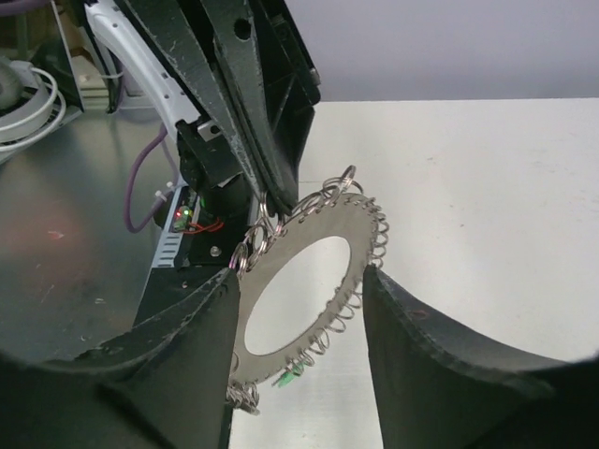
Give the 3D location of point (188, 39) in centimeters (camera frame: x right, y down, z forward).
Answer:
(-5.3, -8.8, 19.3)

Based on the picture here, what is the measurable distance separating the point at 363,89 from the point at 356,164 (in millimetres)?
218

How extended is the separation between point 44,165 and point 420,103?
63.4cm

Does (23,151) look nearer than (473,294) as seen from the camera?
No

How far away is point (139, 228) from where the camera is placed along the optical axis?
0.545 metres

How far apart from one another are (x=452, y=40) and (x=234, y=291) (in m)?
0.698

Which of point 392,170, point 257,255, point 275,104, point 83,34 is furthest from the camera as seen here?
point 83,34

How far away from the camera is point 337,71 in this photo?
72.9 cm

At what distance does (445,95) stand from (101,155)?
61.6 centimetres

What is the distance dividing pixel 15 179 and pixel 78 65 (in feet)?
0.742

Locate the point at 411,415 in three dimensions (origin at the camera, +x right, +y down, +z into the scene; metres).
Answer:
(0.022, 0.038, 0.079)

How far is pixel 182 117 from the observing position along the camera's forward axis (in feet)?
1.487

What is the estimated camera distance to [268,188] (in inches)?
7.63

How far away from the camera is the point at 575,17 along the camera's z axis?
25.15 inches

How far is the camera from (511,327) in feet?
1.409

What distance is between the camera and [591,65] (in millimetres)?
694

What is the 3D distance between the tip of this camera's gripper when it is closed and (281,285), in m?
0.333

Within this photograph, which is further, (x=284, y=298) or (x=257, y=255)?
(x=284, y=298)

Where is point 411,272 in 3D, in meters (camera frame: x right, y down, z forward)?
(0.134, 0.058, 0.481)

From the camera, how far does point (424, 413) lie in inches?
2.78

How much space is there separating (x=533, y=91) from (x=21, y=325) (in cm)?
87.8

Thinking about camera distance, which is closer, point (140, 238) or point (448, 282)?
point (448, 282)

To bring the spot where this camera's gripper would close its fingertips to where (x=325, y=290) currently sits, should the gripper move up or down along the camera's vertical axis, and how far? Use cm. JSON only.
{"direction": "down", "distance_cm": 5.8}

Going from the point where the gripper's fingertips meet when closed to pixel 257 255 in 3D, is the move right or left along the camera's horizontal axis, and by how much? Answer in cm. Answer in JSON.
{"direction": "left", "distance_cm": 2.0}

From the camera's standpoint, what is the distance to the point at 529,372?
42mm

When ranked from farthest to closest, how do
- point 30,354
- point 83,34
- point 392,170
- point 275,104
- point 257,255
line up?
point 83,34, point 392,170, point 30,354, point 275,104, point 257,255

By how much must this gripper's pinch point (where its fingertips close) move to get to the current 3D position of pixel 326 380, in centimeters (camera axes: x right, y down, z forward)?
(2.7, 13.8, 25.5)
